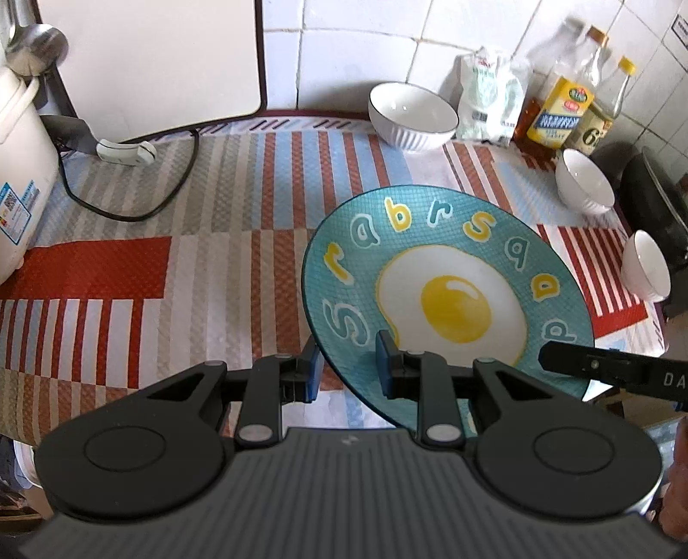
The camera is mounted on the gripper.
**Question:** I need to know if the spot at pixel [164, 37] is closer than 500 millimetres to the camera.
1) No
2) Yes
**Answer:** 2

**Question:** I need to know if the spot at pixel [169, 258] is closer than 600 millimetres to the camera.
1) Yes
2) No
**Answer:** 1

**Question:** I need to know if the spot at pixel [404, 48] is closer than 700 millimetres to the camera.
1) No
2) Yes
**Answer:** 2

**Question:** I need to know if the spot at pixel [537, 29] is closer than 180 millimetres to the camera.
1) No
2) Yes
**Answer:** 1

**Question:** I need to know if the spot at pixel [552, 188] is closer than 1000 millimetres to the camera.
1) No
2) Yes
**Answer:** 2

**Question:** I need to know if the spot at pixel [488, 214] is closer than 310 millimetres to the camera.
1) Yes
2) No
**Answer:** 1

